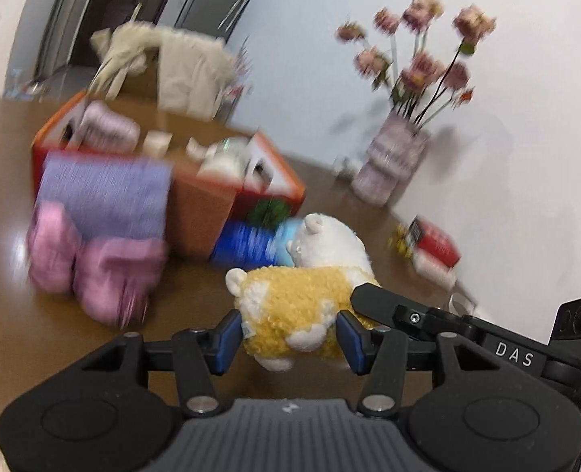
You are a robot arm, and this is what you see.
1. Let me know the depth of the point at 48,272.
16.9 centimeters
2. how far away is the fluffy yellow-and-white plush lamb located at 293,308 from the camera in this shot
14.2 centimeters
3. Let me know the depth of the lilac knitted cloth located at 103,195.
21.0 centimeters
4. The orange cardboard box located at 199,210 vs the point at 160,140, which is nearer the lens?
the orange cardboard box located at 199,210
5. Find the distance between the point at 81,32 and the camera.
274.3 centimeters
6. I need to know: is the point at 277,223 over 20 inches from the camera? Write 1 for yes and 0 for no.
0
